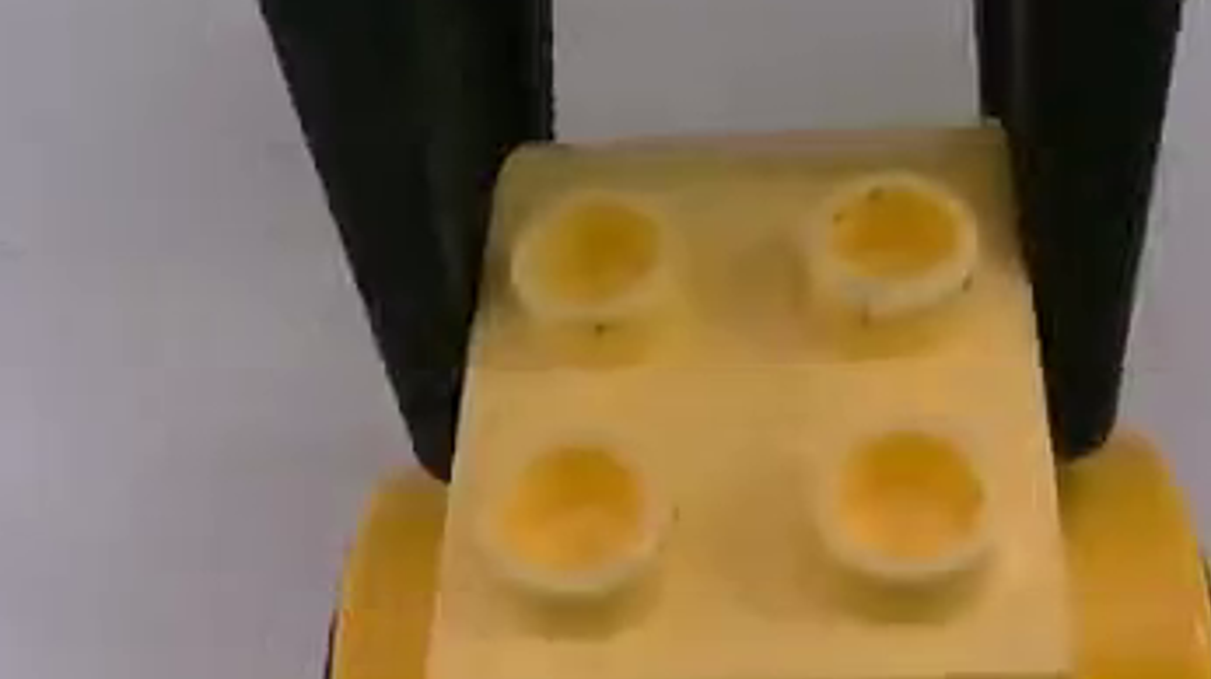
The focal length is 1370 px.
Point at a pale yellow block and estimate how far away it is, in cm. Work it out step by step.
Position in the image: (694, 663)
Opposite edges: (454, 480), (1052, 463)
Apparent size = √((1052 − 454)² + (480 − 463)²) = 598 px
Actual size ≈ 3.1 cm
Distance = focal length × actual size / apparent size = 1370 × 3.1 / 598 = 7.1 cm
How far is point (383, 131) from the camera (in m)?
0.072
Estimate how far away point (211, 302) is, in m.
0.146
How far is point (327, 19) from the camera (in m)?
0.069
